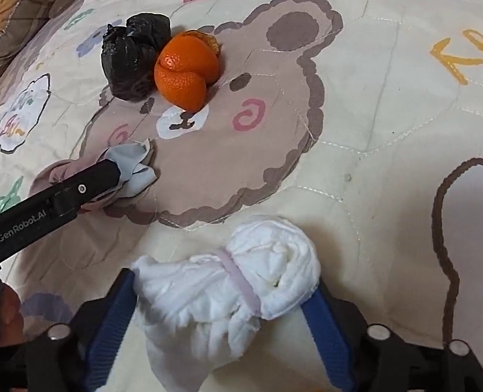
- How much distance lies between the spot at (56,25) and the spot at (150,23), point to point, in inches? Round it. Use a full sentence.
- From the spot at (56,25) to the spot at (150,23) it is 31 inches.
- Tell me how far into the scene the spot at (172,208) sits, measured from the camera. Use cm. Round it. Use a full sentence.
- Along the camera's viewing axis, the spot at (172,208) is 17 centimeters out.
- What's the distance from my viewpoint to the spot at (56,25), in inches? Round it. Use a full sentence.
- The camera sees the spot at (56,25) at a depth of 27 inches.
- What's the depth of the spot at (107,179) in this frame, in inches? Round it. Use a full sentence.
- Looking through the camera, the spot at (107,179) is about 7 inches away.
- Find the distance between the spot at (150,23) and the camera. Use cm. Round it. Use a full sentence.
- The camera is separated from the spot at (150,23) by 20 centimeters.
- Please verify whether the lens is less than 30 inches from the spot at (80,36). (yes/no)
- Yes
